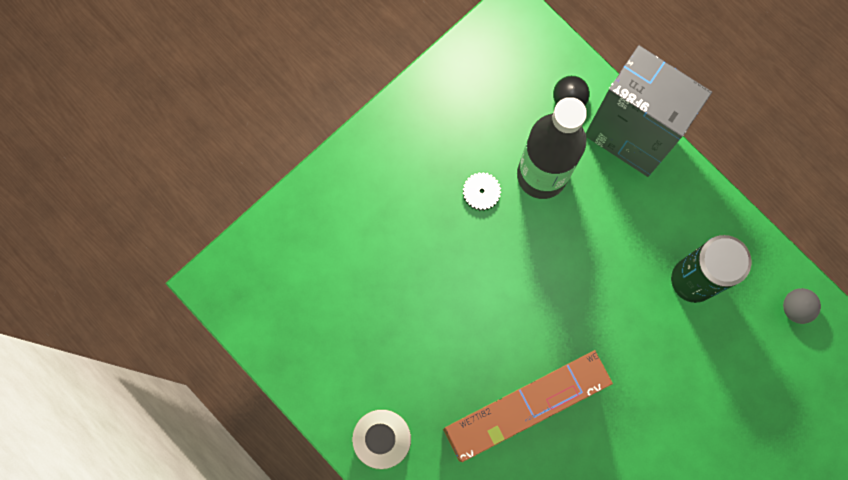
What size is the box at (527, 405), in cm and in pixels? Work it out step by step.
Real size ≈ 17.8 cm
Endpoints: (451, 446), (603, 366)
Size in the image = sqrt((603 - 451)^2 + (446 - 366)^2) = 172 px
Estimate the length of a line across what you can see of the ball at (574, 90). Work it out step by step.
Real size ≈ 4.0 cm
Endpoints: (554, 89), (589, 91)
Size in the image = sqrt((589 - 554)^2 + (91 - 89)^2) = 35 px
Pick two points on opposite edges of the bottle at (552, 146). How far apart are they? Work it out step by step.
Real size ≈ 5.7 cm
Endpoints: (529, 135), (579, 160)
Size in the image = sqrt((579 - 529)^2 + (160 - 135)^2) = 56 px
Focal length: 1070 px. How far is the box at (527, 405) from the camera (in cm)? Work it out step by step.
Depth = focal length * real size / size in the image = 1070 * 17.8 / 172 = 110.7 cm
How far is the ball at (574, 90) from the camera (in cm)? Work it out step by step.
Depth = focal length * real size / size in the image = 1070 * 4.0 / 35 = 122.3 cm
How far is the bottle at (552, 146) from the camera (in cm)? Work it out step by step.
Depth = focal length * real size / size in the image = 1070 * 5.7 / 56 = 108.9 cm
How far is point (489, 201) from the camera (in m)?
1.224
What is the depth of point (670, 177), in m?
1.244
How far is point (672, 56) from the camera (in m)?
1.912
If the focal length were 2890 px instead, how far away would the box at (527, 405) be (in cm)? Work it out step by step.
Depth = focal length * real size / size in the image = 2890 * 17.8 / 172 = 299.1 cm
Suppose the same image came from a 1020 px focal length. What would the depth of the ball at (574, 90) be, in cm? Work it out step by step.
Depth = focal length * real size / size in the image = 1020 * 4.0 / 35 = 116.6 cm
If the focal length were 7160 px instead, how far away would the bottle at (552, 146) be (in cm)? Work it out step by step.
Depth = focal length * real size / size in the image = 7160 * 5.7 / 56 = 728.8 cm
